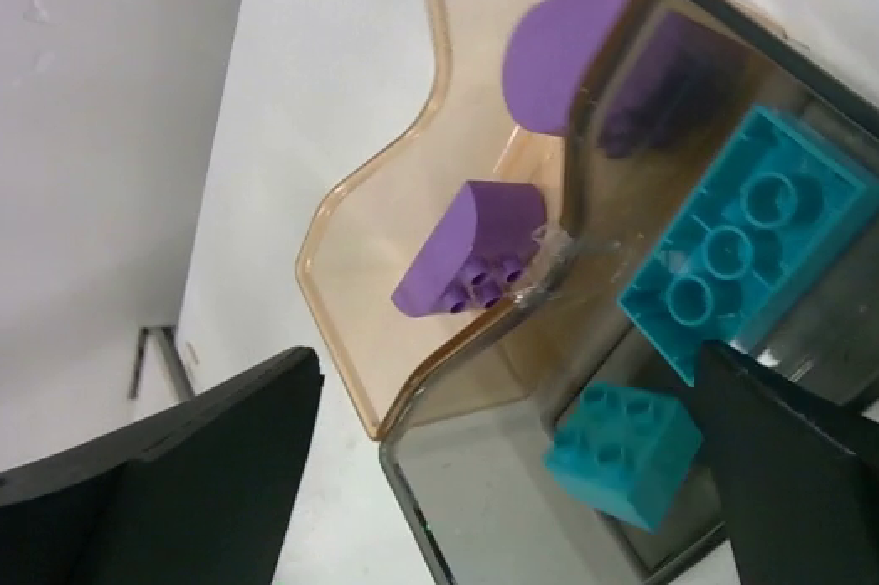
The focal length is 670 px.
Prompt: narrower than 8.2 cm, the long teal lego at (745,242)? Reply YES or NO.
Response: YES.

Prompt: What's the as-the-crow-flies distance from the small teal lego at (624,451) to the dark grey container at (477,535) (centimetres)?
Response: 5.1 cm.

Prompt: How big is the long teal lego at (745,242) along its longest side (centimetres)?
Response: 6.4 cm.

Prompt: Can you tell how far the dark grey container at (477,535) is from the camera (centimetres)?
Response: 19.1 cm.

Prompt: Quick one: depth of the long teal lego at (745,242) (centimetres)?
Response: 15.9 cm.

